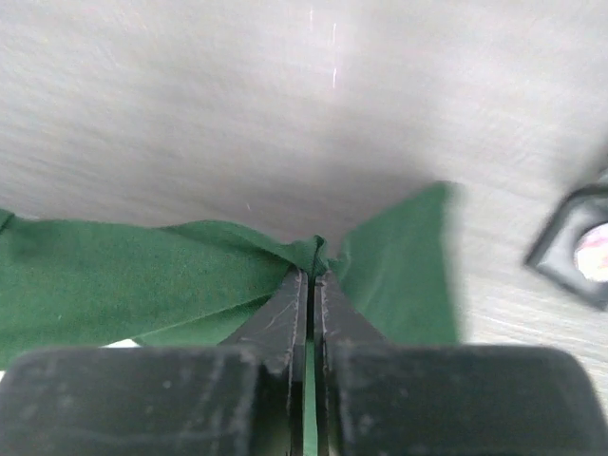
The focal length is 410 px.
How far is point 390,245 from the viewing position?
0.30m

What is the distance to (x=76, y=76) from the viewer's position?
0.35 m

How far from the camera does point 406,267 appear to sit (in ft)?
0.98

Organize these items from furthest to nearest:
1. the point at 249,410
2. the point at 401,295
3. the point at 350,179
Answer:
1. the point at 350,179
2. the point at 401,295
3. the point at 249,410

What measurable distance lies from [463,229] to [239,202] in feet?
0.60

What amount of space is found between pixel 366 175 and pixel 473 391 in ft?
1.02

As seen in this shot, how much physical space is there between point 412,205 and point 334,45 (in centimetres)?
14.7

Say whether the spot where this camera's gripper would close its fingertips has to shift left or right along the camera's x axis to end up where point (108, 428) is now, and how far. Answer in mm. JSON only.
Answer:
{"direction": "left", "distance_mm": 18}

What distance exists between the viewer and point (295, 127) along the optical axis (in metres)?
0.34

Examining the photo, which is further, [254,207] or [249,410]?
[254,207]

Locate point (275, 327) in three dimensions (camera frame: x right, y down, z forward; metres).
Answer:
(-0.006, 0.021, 0.088)

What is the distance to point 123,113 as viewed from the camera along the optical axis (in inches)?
13.73

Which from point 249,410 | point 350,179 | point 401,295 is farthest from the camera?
point 350,179

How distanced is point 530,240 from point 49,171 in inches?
15.92

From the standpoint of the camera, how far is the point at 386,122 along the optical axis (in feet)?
1.10

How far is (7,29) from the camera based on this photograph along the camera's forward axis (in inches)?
14.08

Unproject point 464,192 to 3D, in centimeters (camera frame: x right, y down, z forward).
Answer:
(13.1, -2.9, 33.0)

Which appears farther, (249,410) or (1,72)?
(1,72)

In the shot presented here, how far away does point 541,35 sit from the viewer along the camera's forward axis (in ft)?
1.06

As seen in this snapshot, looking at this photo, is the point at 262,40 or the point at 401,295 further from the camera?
the point at 262,40

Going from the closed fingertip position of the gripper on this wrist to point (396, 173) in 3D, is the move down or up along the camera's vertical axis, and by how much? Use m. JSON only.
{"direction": "up", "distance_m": 0.062}

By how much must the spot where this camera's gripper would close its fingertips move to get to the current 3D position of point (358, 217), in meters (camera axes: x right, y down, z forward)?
(0.042, -0.026, 0.187)

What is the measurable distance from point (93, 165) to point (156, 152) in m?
0.06

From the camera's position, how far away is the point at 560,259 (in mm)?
318

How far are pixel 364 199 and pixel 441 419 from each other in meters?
0.31

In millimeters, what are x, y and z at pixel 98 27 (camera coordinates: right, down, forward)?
(-172, -169, 349)

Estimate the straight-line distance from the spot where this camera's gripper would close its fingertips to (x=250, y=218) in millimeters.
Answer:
199
